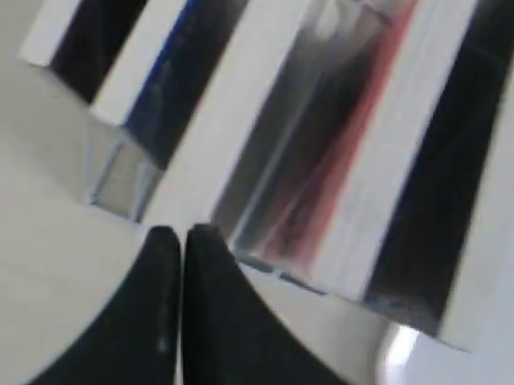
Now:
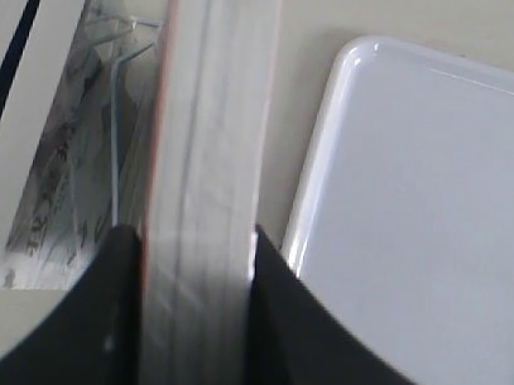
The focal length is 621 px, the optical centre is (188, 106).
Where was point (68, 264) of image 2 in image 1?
hidden
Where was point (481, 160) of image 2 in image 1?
out of view
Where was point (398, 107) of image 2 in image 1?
out of view
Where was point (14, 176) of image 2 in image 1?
[233, 140]
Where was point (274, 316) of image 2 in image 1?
on the gripper
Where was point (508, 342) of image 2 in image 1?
out of view
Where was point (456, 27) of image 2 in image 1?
out of view
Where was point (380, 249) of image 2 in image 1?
out of view
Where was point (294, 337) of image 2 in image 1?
on the gripper
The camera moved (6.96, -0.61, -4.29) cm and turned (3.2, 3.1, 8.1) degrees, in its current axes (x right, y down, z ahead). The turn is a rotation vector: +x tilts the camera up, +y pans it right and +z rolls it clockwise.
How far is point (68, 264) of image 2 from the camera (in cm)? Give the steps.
Same point in image 1: hidden, so can't triangulate
Estimated depth ≈ 32.8 cm
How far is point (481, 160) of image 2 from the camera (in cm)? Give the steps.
Same point in image 1: out of view, so can't triangulate
Estimated depth ≈ 44.6 cm
